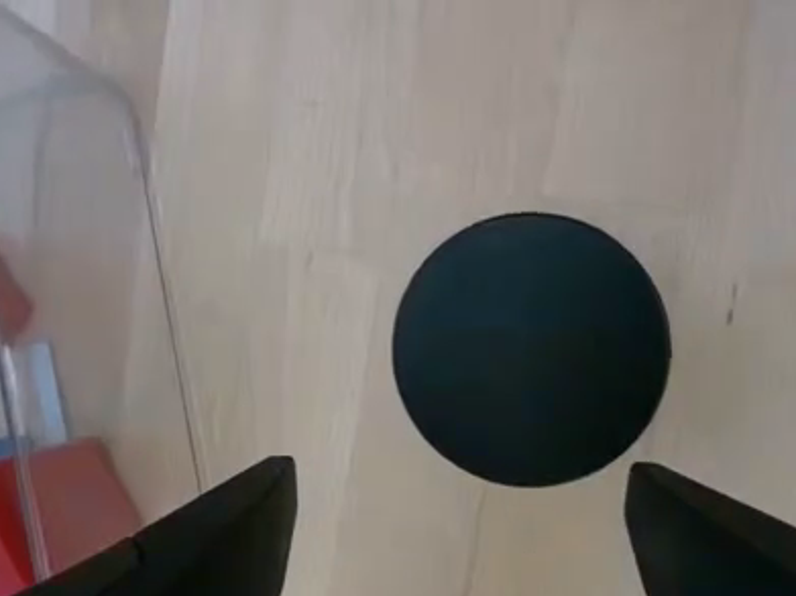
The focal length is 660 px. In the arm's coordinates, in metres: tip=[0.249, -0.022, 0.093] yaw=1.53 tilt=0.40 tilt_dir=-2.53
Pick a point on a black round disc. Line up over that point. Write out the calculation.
Black round disc: at (534, 338)
Spot straight below the gripper: (463, 481)
Offset right in the picture: about 0.012 m
Offset up in the picture: about 0.025 m
Picture right, in the arm's axes = (cos(yaw), sin(yaw)) = (cos(1.53), sin(1.53)) = (0.041, 0.999)
Picture up, in the arm's axes = (-sin(yaw), cos(yaw)) = (-0.999, 0.041)
Move = offset right * picture right + offset up * picture up = 0.012 * (0.041, 0.999) + 0.025 * (-0.999, 0.041) = (-0.024, 0.013) m
New position = tip + move = (0.249, -0.022) + (-0.024, 0.013) = (0.225, -0.009) m
Length of the move = sqrt((-0.024)^2 + 0.013^2) = 0.027 m
Lined up before moving (within 0.02 m)? 0.027 >= 0.02, so no
